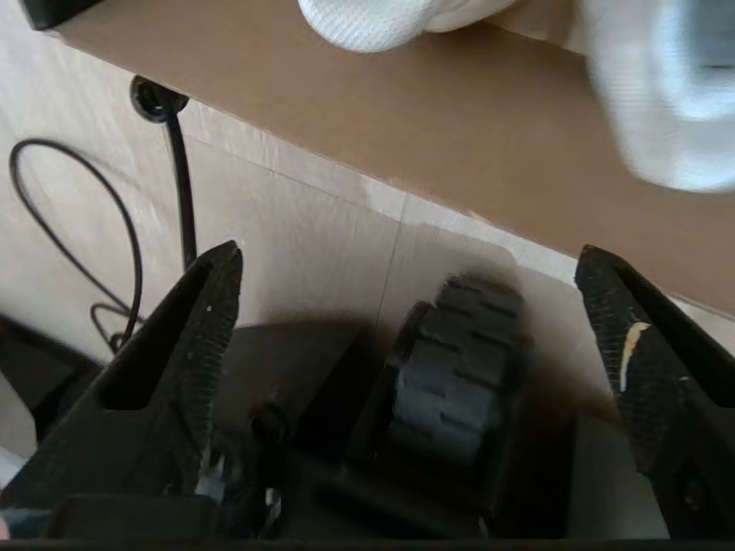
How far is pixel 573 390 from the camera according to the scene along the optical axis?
37.6 cm

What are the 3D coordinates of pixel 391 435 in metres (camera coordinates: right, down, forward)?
(0.014, 0.091, 0.278)

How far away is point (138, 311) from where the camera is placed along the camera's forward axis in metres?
0.65

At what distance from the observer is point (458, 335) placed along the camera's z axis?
28.3 cm

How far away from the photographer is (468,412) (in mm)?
266

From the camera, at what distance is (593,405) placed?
378 mm

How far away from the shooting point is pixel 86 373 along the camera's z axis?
0.92m

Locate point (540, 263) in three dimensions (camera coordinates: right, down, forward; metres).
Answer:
(0.112, -0.008, 0.319)

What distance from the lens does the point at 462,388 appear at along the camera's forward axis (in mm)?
268

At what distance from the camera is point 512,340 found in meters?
0.28

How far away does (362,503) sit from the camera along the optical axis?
23.6 cm

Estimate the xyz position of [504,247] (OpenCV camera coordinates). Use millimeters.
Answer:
(90, -18, 321)

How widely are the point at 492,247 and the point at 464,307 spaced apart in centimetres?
5.3

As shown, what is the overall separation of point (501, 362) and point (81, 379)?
889 mm
